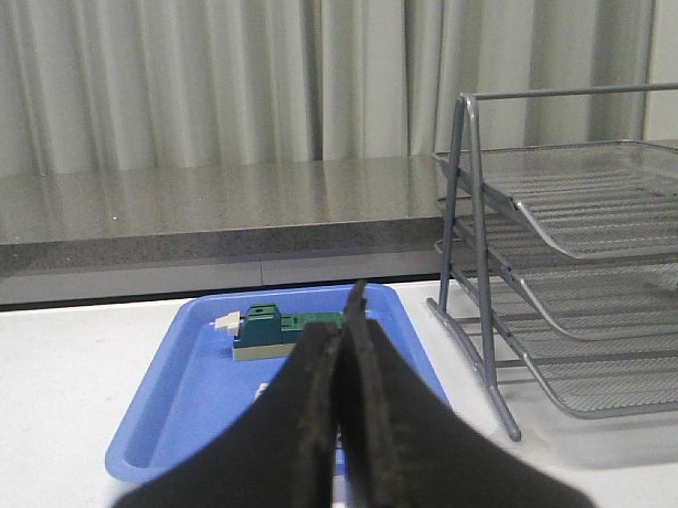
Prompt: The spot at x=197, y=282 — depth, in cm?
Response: 71.7 cm

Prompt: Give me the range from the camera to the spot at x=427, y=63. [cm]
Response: 108.1 cm

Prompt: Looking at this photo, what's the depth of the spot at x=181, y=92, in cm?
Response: 107.5 cm

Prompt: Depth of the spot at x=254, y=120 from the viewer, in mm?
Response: 1113 mm

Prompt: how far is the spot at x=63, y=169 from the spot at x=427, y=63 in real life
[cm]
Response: 77.1 cm

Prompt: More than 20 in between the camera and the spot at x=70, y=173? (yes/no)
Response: Yes

